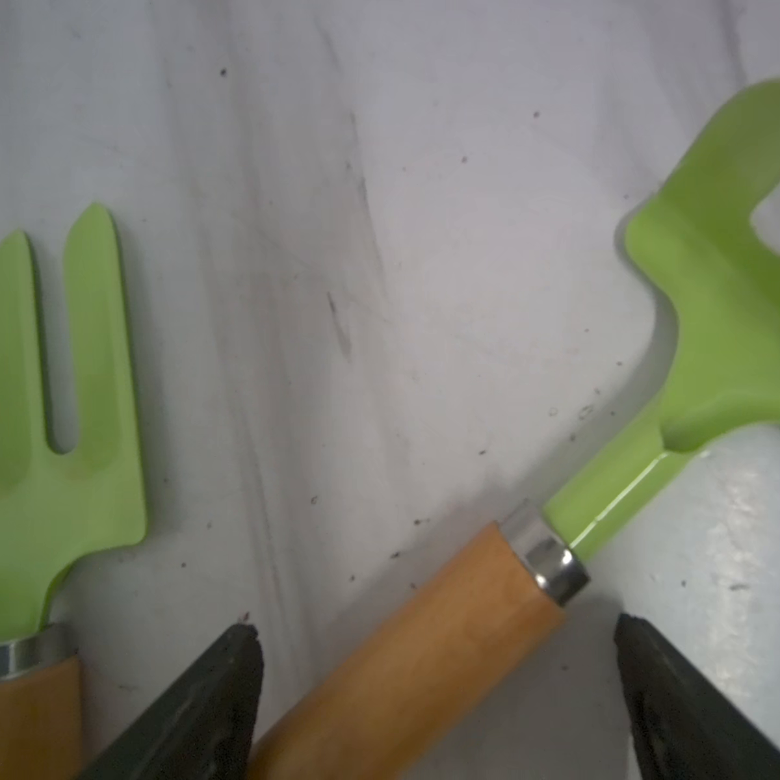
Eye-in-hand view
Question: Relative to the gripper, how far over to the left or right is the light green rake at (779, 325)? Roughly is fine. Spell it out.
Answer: seven centimetres right

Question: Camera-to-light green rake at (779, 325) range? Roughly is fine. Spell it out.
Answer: nine centimetres

